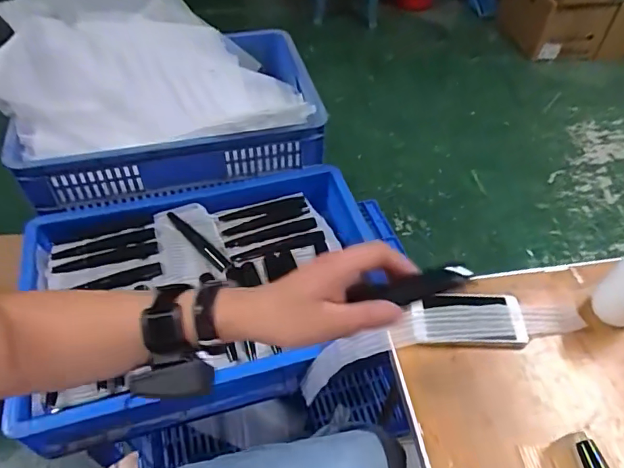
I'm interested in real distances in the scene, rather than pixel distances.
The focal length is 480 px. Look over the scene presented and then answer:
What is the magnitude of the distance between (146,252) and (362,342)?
0.44m

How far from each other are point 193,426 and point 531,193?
146.7cm

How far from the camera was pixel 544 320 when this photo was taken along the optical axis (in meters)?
0.67

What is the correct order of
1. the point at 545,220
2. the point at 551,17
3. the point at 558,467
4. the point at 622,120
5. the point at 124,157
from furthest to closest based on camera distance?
the point at 551,17 → the point at 622,120 → the point at 545,220 → the point at 124,157 → the point at 558,467

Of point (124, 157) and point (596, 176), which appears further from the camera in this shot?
point (596, 176)

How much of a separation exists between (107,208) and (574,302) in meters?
0.82

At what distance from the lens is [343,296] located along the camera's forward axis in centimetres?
41.0

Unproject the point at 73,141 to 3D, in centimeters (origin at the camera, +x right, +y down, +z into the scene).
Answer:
(-44.2, -17.1, 91.2)

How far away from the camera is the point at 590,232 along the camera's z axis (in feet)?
5.60

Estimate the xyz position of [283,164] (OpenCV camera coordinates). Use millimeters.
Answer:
(-59, -147, 1015)

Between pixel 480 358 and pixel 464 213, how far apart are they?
119.1 centimetres

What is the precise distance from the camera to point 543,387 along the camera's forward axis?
2.007 feet

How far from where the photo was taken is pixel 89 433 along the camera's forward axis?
0.75m

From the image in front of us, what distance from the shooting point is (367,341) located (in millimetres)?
647

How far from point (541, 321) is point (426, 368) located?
188 millimetres

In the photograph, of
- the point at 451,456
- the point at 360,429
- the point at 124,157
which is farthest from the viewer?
the point at 124,157

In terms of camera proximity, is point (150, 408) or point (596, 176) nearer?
point (150, 408)

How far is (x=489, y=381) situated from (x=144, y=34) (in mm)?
946

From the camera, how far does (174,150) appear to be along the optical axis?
90.1cm

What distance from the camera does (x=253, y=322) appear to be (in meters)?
0.41

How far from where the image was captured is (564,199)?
5.949 feet

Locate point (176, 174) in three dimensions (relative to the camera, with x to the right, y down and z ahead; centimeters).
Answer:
(-26.1, -11.5, 94.5)

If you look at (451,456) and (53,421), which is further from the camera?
(53,421)
